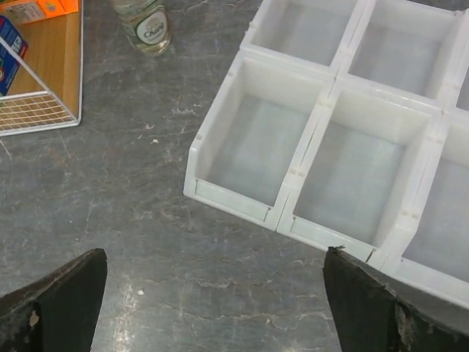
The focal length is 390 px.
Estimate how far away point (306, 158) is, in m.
0.417
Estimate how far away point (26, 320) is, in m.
0.088
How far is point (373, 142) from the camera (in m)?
0.493
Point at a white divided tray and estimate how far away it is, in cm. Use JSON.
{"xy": [369, 128], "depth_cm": 48.2}
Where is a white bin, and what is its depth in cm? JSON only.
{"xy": [364, 177], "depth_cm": 48.2}
